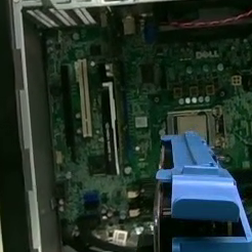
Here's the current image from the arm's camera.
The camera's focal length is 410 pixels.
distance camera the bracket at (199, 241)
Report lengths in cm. 10.7
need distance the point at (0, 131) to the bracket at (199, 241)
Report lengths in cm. 23.3
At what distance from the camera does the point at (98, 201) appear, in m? 0.465
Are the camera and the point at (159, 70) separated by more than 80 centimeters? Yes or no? No
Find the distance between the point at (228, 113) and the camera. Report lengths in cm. 45.1
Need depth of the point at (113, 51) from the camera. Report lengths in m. 0.396
